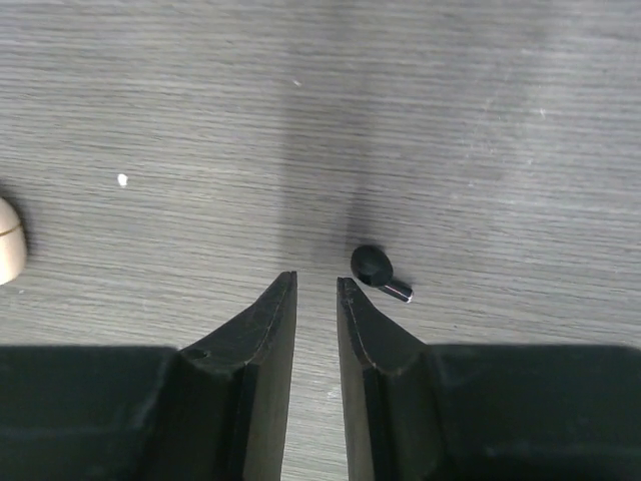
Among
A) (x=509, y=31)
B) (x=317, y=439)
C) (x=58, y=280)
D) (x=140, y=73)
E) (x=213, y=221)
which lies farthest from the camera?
(x=317, y=439)

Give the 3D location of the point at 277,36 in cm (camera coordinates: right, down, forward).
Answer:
(-1.4, -6.6, 12.7)

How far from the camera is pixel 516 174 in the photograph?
0.443 feet

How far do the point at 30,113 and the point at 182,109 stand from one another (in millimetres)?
63

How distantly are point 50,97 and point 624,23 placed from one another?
19.3 cm

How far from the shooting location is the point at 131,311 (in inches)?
7.38

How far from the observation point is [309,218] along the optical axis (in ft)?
0.503

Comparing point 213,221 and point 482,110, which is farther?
point 213,221

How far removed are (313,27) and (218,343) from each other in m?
0.101

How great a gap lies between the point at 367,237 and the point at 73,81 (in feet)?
0.406

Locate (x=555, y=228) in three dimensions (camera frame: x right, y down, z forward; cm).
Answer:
(8.5, -0.4, 14.1)

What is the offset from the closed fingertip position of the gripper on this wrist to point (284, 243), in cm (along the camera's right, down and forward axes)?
(-1.2, -1.7, 1.0)

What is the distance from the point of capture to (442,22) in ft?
0.390

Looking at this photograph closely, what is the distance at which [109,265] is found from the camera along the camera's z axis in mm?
177

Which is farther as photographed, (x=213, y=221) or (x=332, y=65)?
(x=213, y=221)

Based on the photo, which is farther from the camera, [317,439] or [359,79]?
[317,439]

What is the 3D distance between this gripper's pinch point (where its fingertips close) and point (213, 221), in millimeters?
50

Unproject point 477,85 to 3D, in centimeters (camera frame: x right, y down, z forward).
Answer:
(5.0, -4.9, 12.5)

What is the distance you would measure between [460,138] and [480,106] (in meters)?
0.012

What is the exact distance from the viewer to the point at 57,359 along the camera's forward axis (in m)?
0.033

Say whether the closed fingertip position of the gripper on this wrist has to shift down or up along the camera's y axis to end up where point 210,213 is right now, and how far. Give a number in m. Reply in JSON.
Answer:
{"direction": "up", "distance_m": 0.028}

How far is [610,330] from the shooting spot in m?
0.156

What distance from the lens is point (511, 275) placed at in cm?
15.2

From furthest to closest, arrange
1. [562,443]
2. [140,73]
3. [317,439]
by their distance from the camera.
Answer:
[317,439]
[140,73]
[562,443]

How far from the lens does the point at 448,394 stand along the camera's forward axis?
32mm

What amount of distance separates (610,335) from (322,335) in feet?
0.389

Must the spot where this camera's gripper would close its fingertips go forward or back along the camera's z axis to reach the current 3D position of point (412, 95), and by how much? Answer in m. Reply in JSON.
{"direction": "back", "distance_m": 0.020}
